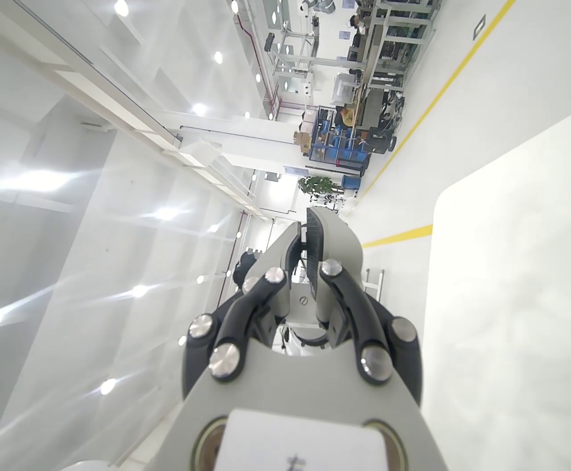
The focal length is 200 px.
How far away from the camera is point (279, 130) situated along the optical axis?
219.30 inches

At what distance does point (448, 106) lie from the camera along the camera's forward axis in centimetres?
190.5

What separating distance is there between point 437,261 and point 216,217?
701.3 centimetres

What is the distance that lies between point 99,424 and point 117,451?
100.0 centimetres

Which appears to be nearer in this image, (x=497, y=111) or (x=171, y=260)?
(x=497, y=111)

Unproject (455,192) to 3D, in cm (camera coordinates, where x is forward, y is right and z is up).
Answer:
(47.2, 36.5, 6.5)

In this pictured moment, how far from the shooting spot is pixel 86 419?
11.763ft

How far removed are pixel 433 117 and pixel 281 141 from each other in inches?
161.68

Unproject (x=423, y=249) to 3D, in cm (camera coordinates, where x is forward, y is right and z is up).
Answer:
(181.0, 110.7, -26.8)

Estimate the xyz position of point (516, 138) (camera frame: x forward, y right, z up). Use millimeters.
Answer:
(1112, 1196, 460)

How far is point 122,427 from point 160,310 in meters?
2.326

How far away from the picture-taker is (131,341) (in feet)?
14.195

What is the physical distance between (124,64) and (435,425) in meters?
5.940

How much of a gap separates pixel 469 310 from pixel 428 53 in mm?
3611

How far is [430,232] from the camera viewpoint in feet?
5.759

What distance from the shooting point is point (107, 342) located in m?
3.876

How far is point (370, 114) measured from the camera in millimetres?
3700

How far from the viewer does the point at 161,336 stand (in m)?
5.027

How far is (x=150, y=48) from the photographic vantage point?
12.830ft

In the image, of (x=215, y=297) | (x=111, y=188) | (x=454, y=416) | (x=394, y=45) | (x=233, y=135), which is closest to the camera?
(x=454, y=416)

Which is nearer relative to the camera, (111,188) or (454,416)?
(454,416)

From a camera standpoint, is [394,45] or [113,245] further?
[113,245]

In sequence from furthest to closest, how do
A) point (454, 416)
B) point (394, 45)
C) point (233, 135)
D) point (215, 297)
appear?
1. point (215, 297)
2. point (233, 135)
3. point (394, 45)
4. point (454, 416)
